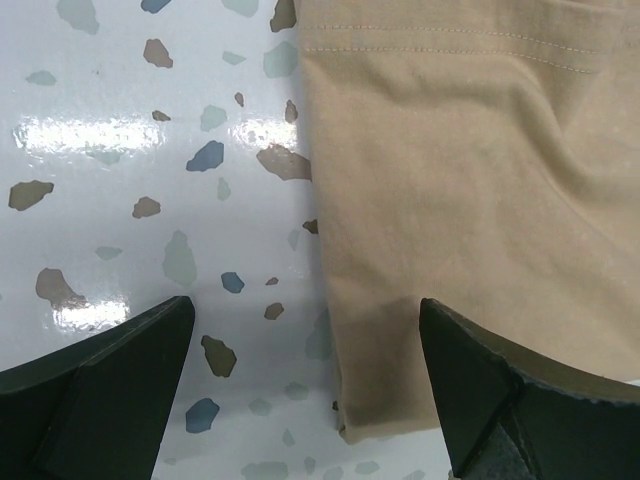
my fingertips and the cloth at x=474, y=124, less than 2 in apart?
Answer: no
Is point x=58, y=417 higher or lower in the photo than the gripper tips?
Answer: lower
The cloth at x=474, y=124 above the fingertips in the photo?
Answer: yes
